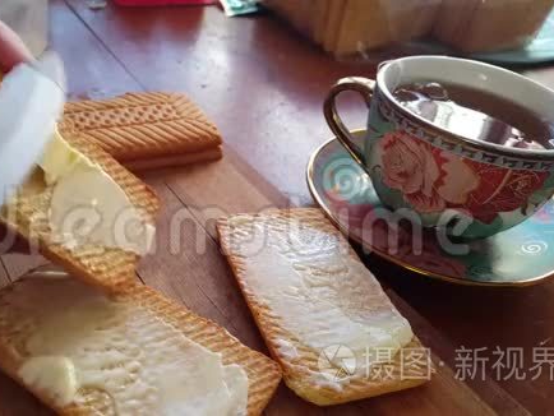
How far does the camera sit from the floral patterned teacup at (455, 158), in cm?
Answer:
46.5 centimetres.
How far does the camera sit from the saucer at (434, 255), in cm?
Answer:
48.9 centimetres.
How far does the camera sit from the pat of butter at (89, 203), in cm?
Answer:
45.3 centimetres.
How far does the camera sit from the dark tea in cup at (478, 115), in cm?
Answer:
50.3 centimetres.
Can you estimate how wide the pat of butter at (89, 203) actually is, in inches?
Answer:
1.3 inches.
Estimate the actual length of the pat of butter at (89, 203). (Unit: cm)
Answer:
5.9 centimetres.
